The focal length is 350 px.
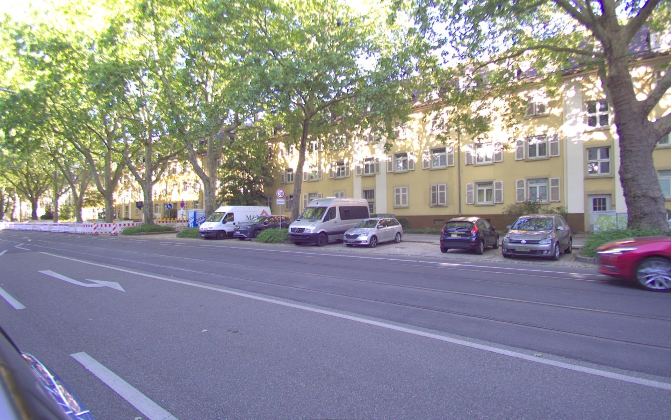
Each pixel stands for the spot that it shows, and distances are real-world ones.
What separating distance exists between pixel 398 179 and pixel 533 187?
1028 centimetres

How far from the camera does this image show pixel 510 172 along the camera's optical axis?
24.9 meters

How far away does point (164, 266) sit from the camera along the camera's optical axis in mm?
10683

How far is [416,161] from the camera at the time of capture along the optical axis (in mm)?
29393

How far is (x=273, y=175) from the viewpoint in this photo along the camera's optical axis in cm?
4040

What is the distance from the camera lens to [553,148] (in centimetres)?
2323

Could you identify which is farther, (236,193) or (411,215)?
(236,193)

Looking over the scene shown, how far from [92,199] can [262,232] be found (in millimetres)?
61118

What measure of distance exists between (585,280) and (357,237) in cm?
1057

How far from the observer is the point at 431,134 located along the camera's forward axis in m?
28.6

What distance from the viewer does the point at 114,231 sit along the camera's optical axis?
33.2m

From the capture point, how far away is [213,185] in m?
28.2

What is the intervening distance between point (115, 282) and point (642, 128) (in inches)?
647

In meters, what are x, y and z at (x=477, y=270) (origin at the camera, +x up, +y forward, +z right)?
(-1.57, 9.16, 3.88)

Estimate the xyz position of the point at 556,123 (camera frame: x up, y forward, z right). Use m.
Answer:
(5.51, 23.21, 15.04)

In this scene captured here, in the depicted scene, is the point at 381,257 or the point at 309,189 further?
the point at 309,189

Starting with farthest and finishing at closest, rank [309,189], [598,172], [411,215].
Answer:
[309,189] > [411,215] > [598,172]

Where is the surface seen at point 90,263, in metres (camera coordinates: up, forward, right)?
(-1.80, 11.75, -8.08)

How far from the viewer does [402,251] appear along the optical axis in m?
15.9

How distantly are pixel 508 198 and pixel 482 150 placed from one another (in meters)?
4.04

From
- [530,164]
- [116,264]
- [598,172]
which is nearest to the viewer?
[116,264]

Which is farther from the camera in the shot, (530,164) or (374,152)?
(374,152)

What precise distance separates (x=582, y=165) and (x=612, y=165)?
151 centimetres
